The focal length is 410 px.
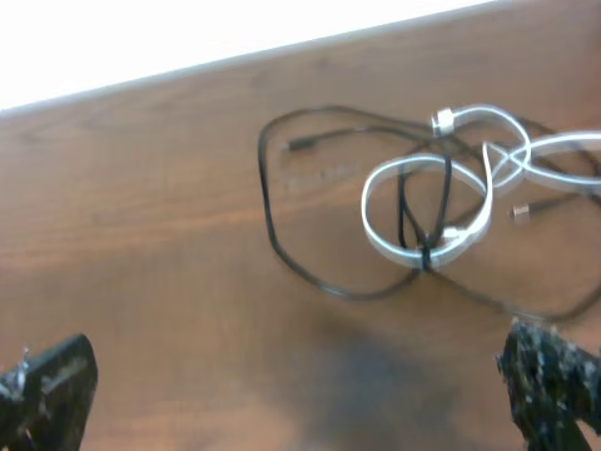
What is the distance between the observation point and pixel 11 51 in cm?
55.3

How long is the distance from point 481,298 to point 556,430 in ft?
0.792

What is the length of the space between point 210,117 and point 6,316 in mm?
305

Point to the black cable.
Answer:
[262,176]

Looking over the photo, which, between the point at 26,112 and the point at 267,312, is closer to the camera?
the point at 267,312

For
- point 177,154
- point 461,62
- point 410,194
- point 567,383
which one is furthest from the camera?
point 461,62

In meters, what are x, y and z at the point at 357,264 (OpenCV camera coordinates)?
(0.046, 0.032, 0.333)

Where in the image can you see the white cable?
(364, 211)

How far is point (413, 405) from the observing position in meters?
0.259

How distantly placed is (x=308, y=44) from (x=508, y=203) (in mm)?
381

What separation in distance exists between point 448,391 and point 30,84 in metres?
0.676

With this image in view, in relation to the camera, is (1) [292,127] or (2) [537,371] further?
(1) [292,127]

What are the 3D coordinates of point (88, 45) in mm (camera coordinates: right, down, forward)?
(-302, -255, 563)

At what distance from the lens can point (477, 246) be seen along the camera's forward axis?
1.084ft

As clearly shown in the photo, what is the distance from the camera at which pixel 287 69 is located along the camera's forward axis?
55.5 cm

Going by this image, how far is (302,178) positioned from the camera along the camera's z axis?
41.0cm

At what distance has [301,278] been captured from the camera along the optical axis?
33.2 centimetres

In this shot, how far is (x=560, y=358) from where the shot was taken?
0.073m

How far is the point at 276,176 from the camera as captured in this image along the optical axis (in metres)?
0.417
